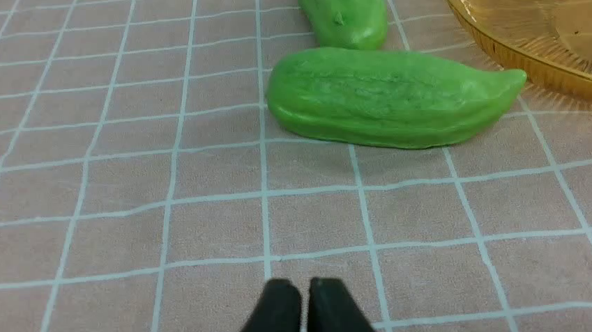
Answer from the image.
What's the difference between how far pixel (226, 11) is and how far pixel (495, 293) is from the camera?
Answer:
Along the depth axis, pixel (226, 11) lies beyond pixel (495, 293) by 19.7 cm.
Could you estimate how far pixel (79, 182) is from the camera?
Answer:
The estimated depth of pixel (79, 182) from the camera is 32.9 cm.
I want to know how far pixel (76, 275) is from the camera.
Answer:
The camera is separated from pixel (76, 275) by 28.2 cm.
Now find how far pixel (76, 275) is from pixel (226, 11).
Answer:
The vector from pixel (226, 11) to pixel (76, 275) has a length of 24.4 cm.
Could you work out the distance between pixel (147, 18) and pixel (79, 182)?
Answer:
The vector from pixel (147, 18) to pixel (79, 182) has a length of 17.3 cm.
From where this photo was taken, how far away is pixel (147, 18)?
Answer:
Looking through the camera, pixel (147, 18) is about 45.7 cm away.
Is it more than 10 cm from the camera to pixel (517, 130)?
Answer:
yes
